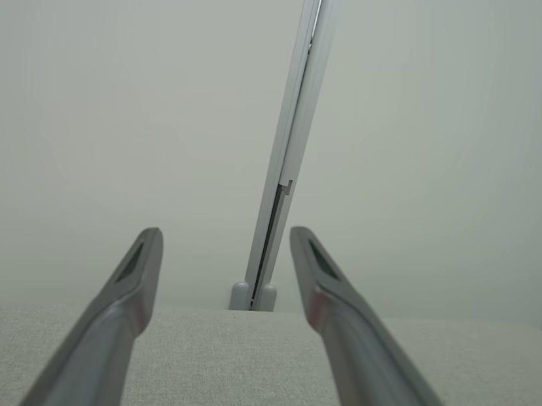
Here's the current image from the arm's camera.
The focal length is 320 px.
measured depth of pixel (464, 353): 46cm.
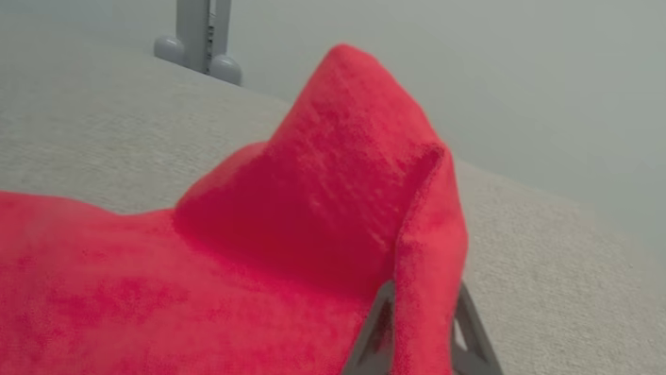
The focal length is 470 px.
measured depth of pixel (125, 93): 29cm.
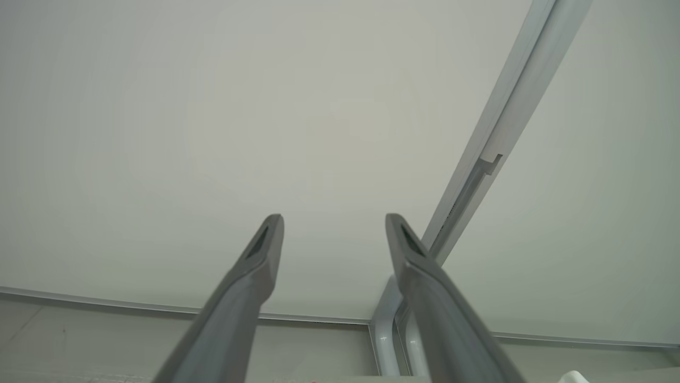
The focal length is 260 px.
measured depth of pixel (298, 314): 54cm.
